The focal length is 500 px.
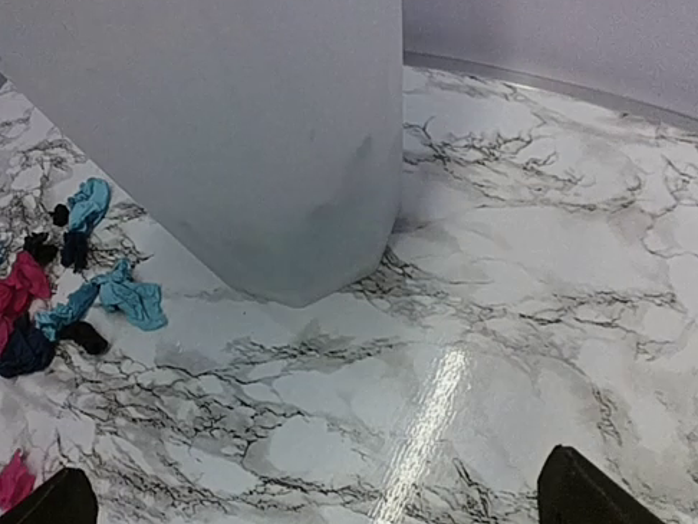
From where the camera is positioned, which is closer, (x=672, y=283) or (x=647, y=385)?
(x=647, y=385)

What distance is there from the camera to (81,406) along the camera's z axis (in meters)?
0.35

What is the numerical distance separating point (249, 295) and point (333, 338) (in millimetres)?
76

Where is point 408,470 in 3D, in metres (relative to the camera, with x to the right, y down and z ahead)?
(0.040, 0.131, 0.294)

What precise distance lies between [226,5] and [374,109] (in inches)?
4.12

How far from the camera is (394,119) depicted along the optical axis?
251mm

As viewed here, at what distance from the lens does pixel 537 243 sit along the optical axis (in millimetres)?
355

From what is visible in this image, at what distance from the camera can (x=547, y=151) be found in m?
0.39

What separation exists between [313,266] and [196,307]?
12.1 cm

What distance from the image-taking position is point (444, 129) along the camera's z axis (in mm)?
422

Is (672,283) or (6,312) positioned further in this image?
(6,312)

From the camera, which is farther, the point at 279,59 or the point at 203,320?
the point at 203,320

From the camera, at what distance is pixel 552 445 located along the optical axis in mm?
286

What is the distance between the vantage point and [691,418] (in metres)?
0.27

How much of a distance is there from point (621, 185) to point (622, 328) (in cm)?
12.4

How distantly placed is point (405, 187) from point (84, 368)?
0.31m

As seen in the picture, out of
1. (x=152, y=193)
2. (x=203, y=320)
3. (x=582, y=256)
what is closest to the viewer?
(x=152, y=193)

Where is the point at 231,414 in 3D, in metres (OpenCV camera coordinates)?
(-0.081, 0.107, 0.330)

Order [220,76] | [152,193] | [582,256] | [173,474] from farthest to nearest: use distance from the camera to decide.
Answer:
[582,256] > [173,474] > [152,193] > [220,76]

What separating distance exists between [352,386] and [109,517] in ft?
0.67

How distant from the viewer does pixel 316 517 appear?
0.29 m

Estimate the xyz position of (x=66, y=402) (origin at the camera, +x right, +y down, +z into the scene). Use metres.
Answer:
(-0.230, 0.119, 0.352)

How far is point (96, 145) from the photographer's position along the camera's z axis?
0.602 ft
